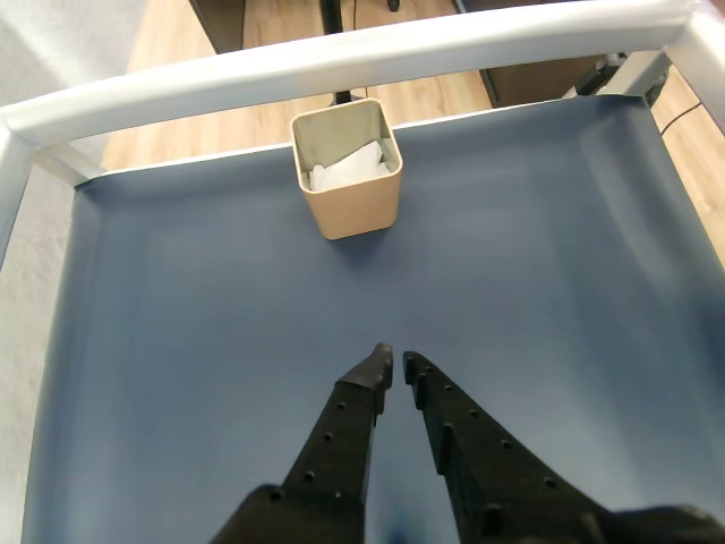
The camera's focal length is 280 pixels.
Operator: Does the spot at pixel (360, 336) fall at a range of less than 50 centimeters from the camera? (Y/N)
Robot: Y
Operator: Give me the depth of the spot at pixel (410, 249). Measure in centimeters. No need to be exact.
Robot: 25 centimeters
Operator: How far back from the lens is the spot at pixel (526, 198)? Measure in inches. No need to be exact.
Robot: 10 inches
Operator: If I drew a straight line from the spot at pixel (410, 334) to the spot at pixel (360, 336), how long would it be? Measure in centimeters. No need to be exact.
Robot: 4 centimeters
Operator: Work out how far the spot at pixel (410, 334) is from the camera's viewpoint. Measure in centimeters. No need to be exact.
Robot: 23 centimeters
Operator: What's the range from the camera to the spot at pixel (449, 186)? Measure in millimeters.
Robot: 261 millimeters
